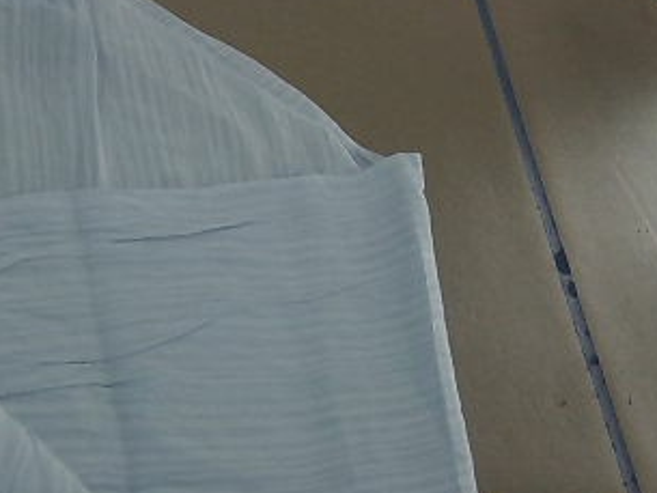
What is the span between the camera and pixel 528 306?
0.492 metres

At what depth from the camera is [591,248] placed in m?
0.556

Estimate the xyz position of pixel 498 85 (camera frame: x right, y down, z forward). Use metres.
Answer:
(0.093, -0.089, 0.574)

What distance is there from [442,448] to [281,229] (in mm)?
106

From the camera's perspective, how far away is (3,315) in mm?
295

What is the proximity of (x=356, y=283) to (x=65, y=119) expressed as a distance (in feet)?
0.443

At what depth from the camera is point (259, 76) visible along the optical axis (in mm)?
434

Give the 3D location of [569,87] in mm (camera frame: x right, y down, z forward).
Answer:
(144, -96, 632)

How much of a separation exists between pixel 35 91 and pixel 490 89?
0.290 metres

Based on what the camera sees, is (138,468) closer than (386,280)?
Yes

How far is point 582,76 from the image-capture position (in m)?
0.650

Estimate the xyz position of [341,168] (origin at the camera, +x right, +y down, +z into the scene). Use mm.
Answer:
(5, -34, 443)

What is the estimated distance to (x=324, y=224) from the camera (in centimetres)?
41.6

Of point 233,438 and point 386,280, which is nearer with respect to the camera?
point 233,438

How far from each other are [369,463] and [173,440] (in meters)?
0.085

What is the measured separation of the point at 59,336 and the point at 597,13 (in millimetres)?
518

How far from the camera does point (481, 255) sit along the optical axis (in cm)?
48.6

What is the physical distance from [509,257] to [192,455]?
0.763 feet

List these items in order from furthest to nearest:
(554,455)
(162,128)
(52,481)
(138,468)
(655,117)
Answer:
(655,117) → (554,455) → (162,128) → (138,468) → (52,481)

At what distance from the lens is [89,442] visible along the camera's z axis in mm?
292

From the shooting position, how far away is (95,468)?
0.289m

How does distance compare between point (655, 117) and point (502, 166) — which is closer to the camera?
point (502, 166)

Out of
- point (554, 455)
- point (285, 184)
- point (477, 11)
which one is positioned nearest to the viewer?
point (285, 184)
